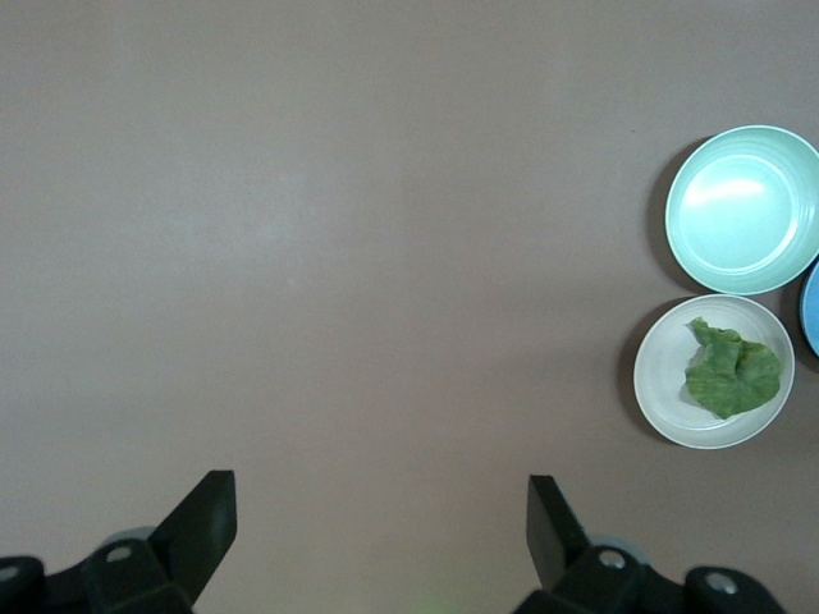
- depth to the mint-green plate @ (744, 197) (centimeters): 59.7
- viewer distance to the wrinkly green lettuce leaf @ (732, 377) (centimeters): 60.8
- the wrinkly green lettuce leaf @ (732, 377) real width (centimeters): 10.6
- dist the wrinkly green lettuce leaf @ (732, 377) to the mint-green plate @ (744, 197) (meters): 0.221
